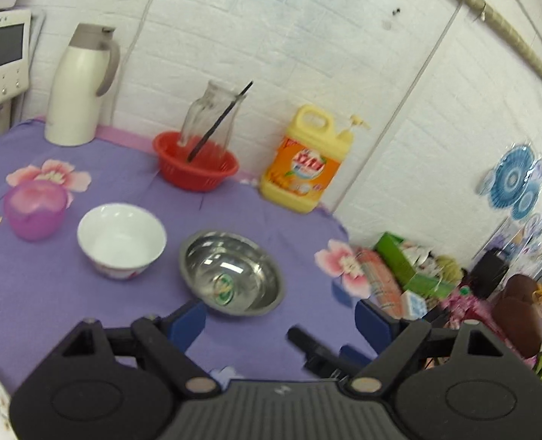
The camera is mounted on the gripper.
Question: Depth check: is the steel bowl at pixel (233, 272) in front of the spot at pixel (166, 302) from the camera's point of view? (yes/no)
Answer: No.

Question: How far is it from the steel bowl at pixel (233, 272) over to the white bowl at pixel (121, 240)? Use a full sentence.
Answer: As the crow flies, the steel bowl at pixel (233, 272) to the white bowl at pixel (121, 240) is 16.1 centimetres.

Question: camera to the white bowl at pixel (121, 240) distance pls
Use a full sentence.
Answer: The distance between the camera and the white bowl at pixel (121, 240) comes out to 33.9 centimetres.

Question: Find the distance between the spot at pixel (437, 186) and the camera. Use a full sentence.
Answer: Along the camera's viewing axis, the spot at pixel (437, 186) is 82.0 centimetres out.

